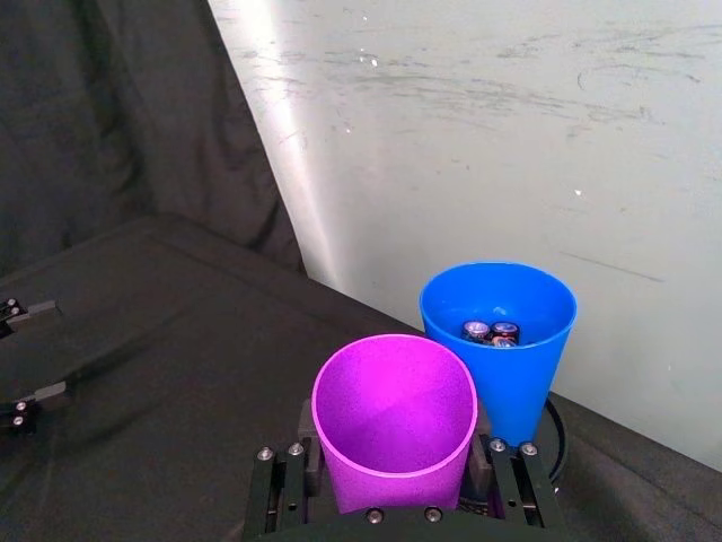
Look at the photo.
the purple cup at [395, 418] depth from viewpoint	17 centimeters.
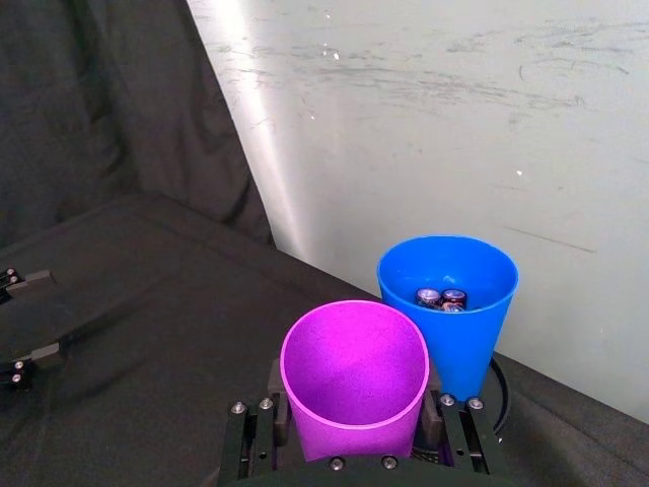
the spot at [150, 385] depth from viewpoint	38 centimeters.
